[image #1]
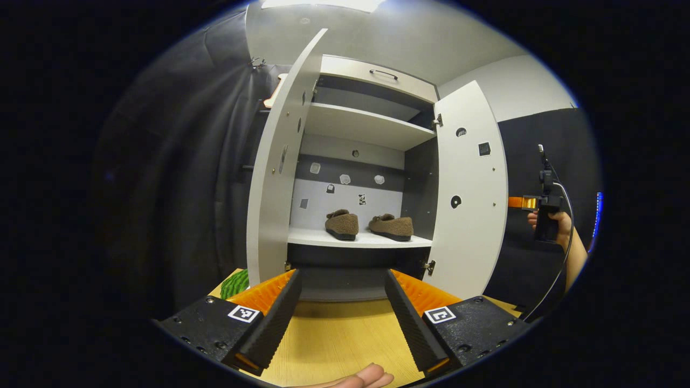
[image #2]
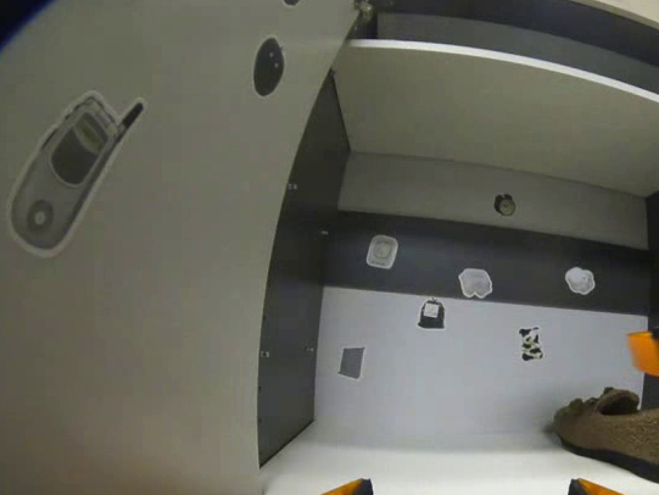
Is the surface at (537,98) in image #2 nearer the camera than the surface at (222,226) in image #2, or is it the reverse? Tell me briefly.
The surface at (222,226) in image #2 is nearer.
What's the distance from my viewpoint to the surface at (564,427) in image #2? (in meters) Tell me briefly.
Its depth is about 0.332 metres.
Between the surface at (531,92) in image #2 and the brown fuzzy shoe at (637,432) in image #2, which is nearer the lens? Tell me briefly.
The brown fuzzy shoe at (637,432) in image #2 is the nearer one.
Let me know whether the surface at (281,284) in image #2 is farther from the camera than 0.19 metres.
Yep.
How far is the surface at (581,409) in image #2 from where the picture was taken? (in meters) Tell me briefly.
Maybe 0.314 metres.
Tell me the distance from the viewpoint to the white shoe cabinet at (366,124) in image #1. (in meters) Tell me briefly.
Maybe 0.551 metres.
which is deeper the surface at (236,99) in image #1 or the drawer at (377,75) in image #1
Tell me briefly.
Looks like the surface at (236,99) in image #1.
